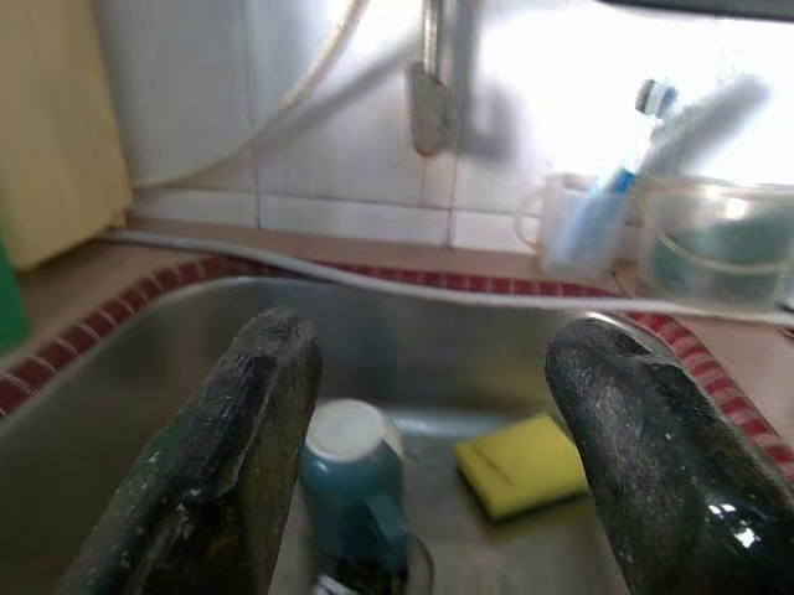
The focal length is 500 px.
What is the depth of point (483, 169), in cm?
45.7
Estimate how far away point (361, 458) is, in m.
0.33
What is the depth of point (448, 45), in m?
0.41
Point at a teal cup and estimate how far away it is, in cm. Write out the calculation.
Pixel: (354, 477)
Edge pixels: (347, 399), (357, 563)
Size in the image = √((357 - 347)² + (563 - 399)²) = 164 px
Physical size ≈ 11.3 cm
Distance = focal length × physical size / size in the image = 500 × 11.3 / 164 = 34.5 cm
